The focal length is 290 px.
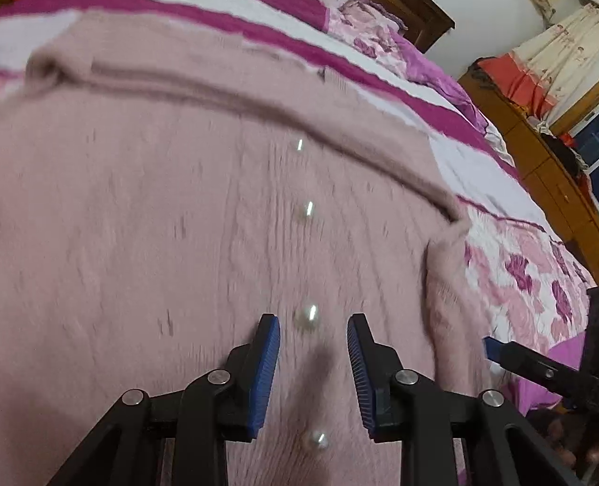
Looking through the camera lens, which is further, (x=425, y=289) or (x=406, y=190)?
(x=406, y=190)

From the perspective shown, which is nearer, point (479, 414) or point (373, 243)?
point (479, 414)

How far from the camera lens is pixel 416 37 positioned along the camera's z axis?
1593mm

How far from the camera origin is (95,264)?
0.358 feet

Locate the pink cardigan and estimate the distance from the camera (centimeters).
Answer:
[150,224], 13.5 centimeters

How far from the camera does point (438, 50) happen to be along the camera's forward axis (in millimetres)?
1775

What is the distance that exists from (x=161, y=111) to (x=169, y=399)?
0.196 metres

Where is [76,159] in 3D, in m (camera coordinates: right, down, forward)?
(-0.133, -0.050, 0.129)

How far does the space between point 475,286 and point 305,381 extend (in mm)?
245

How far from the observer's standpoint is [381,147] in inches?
11.35

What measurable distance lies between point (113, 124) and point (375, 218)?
8.52 inches

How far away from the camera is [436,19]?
1.486 m

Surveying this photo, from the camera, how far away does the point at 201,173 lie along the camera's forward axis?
6.74 inches

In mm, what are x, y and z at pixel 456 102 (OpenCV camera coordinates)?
(501, -460, 761)

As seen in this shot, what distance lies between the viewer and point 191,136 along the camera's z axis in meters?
0.184

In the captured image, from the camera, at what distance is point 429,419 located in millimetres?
58

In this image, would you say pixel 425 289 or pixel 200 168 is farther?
pixel 425 289

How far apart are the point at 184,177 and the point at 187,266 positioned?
0.195 feet
